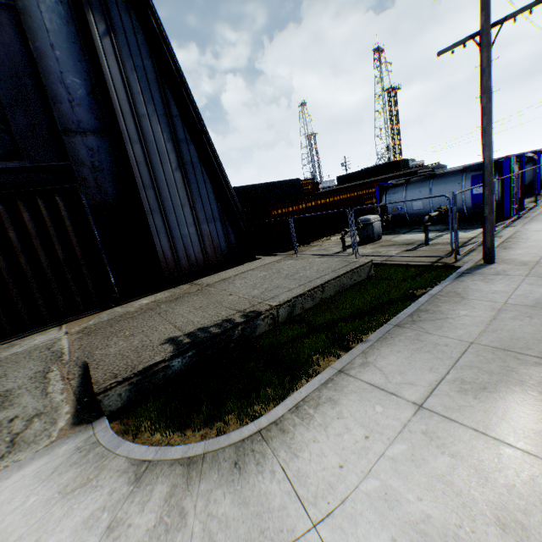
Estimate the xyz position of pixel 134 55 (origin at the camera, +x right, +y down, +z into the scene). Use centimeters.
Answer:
(-508, -801, 1007)

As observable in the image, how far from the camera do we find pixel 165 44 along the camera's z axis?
10469 millimetres

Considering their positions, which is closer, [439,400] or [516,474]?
[516,474]

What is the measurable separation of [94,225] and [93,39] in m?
6.26

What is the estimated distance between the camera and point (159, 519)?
2803 millimetres

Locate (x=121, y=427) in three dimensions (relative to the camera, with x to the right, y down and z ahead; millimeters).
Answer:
(-2517, 2631, 4562)

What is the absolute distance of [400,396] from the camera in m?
3.75

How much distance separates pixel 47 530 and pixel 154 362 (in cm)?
243

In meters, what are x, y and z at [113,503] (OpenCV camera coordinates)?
(-1.78, 2.64, 3.08)

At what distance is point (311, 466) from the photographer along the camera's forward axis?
3.03m

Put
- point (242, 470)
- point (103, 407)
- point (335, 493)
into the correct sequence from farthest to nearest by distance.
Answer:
1. point (103, 407)
2. point (242, 470)
3. point (335, 493)

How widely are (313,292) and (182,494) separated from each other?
5390mm

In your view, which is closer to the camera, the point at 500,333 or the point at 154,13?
the point at 500,333

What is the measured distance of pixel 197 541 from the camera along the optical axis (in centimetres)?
254

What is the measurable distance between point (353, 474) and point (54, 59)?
13.2 meters

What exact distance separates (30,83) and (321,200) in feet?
49.0

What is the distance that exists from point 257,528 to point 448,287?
672cm

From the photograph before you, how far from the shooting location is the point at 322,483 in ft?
9.25

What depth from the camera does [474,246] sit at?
10.1 meters

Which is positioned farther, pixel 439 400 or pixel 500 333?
pixel 500 333

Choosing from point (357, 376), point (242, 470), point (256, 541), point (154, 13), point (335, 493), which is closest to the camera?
point (256, 541)

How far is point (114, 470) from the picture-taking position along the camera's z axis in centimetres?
351

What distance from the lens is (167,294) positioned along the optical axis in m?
10.3
